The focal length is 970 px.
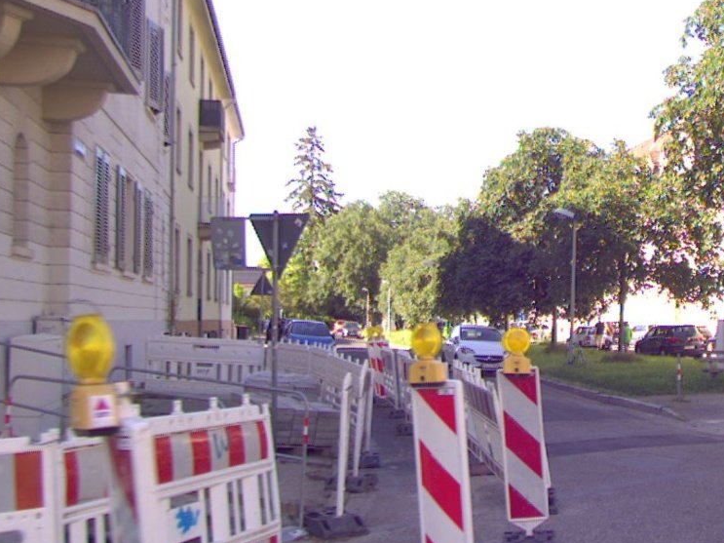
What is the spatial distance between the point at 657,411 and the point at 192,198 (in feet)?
65.4

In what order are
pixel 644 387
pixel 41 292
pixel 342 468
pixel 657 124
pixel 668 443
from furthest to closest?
pixel 657 124 > pixel 644 387 > pixel 41 292 > pixel 668 443 > pixel 342 468

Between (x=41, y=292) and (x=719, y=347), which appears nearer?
(x=41, y=292)

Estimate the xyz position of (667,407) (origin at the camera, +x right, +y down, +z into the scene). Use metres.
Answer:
(5.50, 2.33, 16.70)

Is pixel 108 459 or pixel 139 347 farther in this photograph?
pixel 139 347

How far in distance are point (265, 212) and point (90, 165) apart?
4.56 m

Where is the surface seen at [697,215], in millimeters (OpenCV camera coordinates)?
(9335, -1521, 25973)

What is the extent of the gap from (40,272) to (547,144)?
28532 mm

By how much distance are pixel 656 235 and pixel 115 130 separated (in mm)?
18850

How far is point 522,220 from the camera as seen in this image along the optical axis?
3901 cm

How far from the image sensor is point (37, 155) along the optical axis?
12.9 m

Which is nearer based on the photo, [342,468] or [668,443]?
[342,468]

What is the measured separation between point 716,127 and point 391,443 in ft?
52.9

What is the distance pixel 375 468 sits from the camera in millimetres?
10812

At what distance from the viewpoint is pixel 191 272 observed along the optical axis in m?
32.7

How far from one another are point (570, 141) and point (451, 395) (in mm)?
35509

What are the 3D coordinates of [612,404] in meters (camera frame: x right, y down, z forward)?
(4.94, 2.50, 18.45)

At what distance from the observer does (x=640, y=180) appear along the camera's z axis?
30028 millimetres

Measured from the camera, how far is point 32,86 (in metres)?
12.8

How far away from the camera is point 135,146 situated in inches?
760

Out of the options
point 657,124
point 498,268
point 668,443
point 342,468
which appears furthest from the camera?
point 498,268

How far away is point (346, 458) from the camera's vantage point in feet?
26.8

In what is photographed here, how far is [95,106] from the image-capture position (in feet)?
50.6
